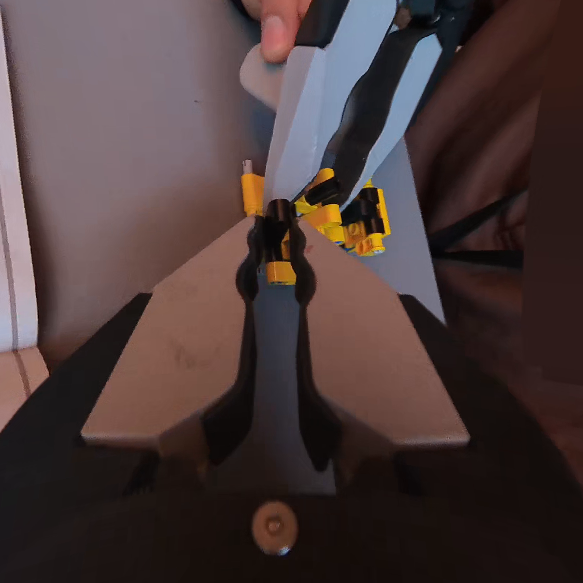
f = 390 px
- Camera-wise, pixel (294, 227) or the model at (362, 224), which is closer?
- pixel (294, 227)
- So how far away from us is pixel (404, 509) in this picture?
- 5.5 centimeters
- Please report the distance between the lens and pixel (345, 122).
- 17.3 centimeters
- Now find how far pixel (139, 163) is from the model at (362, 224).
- 10.2 centimeters
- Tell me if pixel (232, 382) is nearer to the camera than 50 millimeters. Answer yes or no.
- no
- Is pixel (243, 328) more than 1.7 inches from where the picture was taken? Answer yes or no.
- yes
